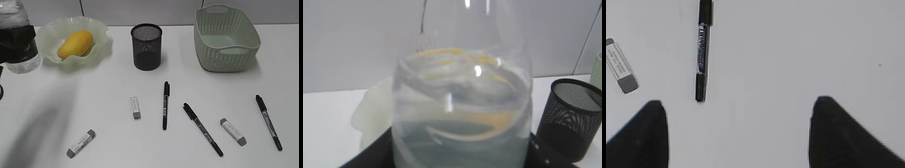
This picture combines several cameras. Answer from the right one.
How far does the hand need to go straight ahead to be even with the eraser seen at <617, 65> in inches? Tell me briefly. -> Looks like 9.8 in.
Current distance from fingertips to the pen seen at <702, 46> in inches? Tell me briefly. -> That's about 11.5 in.
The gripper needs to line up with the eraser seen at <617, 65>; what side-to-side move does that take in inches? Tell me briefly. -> From here, 4.5 in left.
